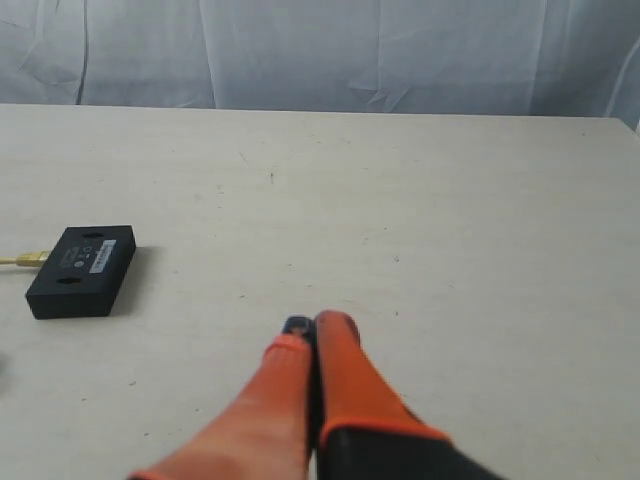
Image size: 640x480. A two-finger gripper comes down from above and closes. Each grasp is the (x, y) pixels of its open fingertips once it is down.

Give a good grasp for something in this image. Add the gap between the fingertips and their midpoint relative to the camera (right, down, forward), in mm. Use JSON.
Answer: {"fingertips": [[23, 303], [127, 302]], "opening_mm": 74, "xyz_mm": [-177, 61, 362]}

